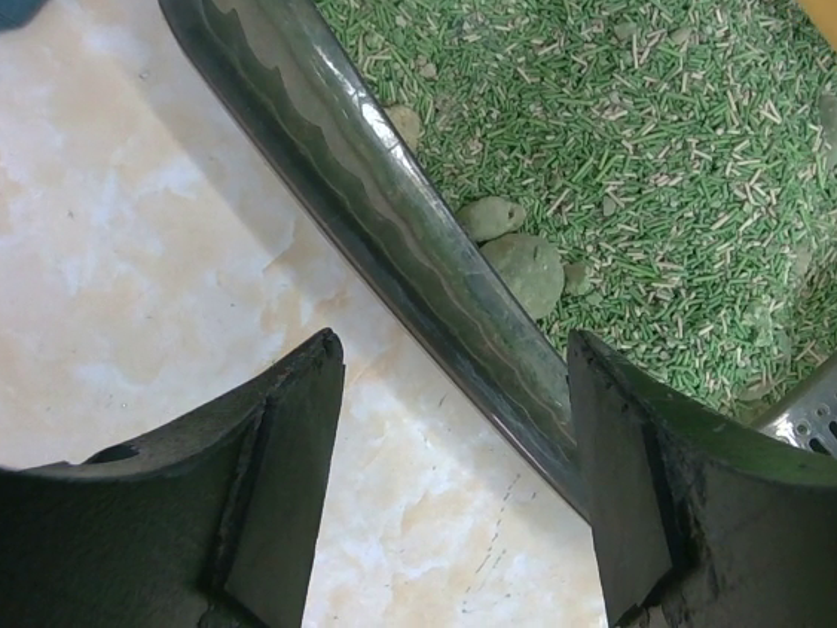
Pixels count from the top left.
[INFO] the green litter at column 617, row 73 left/right of gripper: right
[INFO] the green litter at column 617, row 73 axial distance ahead of gripper: 13.5 cm
